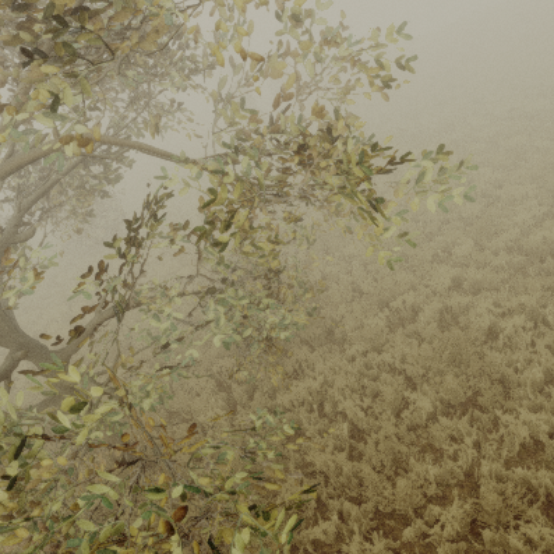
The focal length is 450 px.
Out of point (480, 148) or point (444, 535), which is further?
point (480, 148)

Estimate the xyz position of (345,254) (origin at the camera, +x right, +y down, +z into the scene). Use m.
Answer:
(1.76, -0.61, 11.75)

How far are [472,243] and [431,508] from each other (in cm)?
619

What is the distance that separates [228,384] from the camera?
31.1 ft

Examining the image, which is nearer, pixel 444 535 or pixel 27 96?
pixel 27 96

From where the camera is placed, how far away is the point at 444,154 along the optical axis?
485cm

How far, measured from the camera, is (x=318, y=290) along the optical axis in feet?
26.9

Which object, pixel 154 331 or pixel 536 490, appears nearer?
pixel 536 490

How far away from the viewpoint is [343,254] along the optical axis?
12.2 metres

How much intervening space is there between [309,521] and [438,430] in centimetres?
230

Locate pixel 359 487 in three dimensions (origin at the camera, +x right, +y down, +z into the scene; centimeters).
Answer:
(119, 308, 681)

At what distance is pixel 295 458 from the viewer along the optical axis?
24.9ft

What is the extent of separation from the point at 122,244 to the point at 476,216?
13314 mm

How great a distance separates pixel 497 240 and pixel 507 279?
1.26 meters

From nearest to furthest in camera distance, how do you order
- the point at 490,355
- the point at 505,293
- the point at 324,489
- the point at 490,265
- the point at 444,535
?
1. the point at 444,535
2. the point at 324,489
3. the point at 490,355
4. the point at 505,293
5. the point at 490,265

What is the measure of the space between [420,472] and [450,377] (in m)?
1.59

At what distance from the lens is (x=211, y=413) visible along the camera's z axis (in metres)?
8.24

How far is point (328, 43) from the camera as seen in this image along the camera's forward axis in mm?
4855

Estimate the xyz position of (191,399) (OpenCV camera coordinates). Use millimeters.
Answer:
(-1761, 2489, 9199)

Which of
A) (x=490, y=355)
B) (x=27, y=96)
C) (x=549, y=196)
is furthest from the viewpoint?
(x=549, y=196)

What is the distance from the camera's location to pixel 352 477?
6576 mm

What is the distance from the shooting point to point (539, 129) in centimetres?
1454

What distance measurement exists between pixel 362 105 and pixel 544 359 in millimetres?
21375
